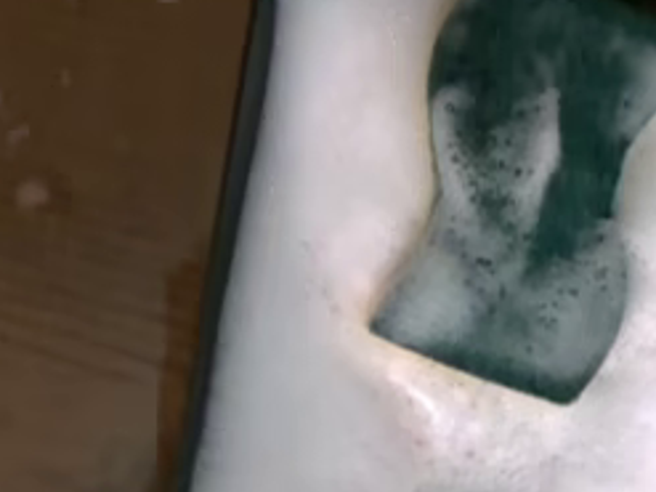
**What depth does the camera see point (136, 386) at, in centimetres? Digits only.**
30.7

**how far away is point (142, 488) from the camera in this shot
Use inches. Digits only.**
12.2

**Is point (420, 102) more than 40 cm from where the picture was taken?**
no

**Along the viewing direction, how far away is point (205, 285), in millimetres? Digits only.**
272

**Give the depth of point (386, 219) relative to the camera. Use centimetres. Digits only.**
26.2

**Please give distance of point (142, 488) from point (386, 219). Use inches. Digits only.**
5.2

